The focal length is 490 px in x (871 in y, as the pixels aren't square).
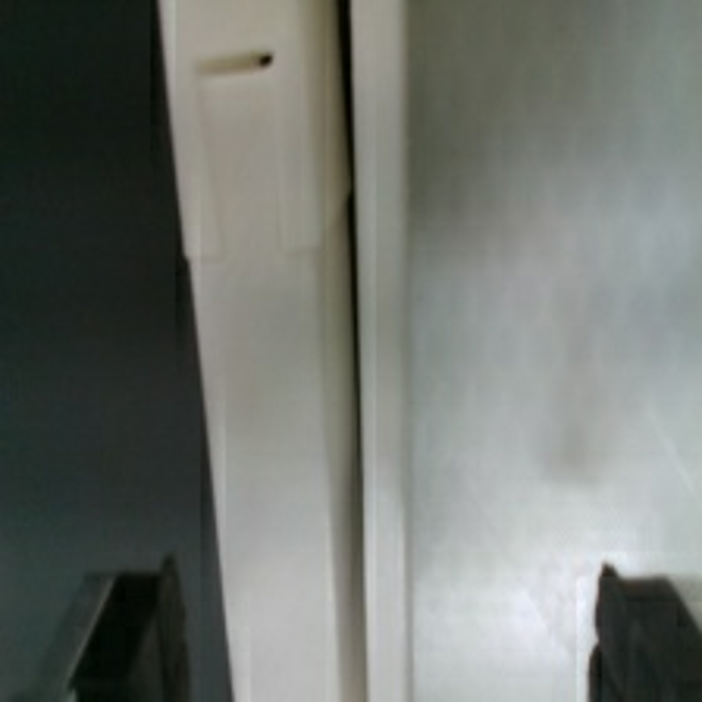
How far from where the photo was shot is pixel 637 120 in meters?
0.09

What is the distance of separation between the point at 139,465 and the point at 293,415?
0.06 meters

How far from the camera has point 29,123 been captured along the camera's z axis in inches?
4.32

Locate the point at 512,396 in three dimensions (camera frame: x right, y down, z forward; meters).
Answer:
(0.032, 0.006, 0.102)

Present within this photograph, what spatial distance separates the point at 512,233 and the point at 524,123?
0.01 meters

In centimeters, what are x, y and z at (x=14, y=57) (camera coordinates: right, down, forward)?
(-7.4, -3.5, 10.7)

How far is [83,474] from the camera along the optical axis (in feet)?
0.41

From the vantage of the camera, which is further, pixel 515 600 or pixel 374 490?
pixel 515 600

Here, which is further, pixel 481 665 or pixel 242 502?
pixel 481 665

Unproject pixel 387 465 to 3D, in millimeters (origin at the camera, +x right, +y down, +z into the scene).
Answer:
(5, 12, 86)

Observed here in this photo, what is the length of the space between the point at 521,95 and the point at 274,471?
5.9cm

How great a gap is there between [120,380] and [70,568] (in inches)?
1.42

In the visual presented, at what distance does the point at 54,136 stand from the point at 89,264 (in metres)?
0.02

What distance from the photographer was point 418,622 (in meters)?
0.11

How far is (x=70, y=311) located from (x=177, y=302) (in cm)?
2.7

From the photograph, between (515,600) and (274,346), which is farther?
(515,600)

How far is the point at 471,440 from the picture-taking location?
0.10 m

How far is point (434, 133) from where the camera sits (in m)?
0.10

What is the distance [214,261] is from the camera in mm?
78

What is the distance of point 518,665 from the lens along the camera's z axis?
4.43 inches

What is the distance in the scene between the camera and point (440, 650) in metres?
0.12
